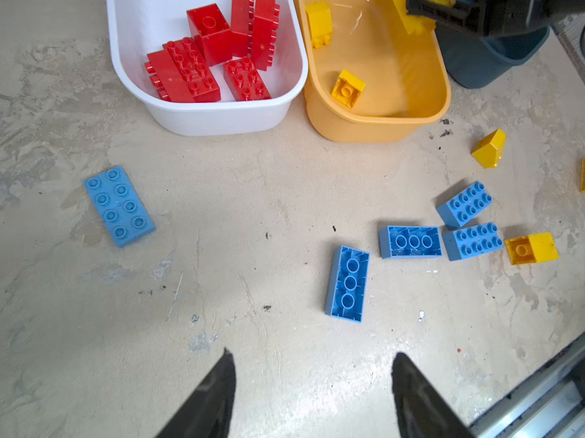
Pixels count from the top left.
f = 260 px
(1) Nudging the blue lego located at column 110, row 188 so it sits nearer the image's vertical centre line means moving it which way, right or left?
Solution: right
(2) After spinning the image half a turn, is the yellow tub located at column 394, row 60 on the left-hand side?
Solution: yes
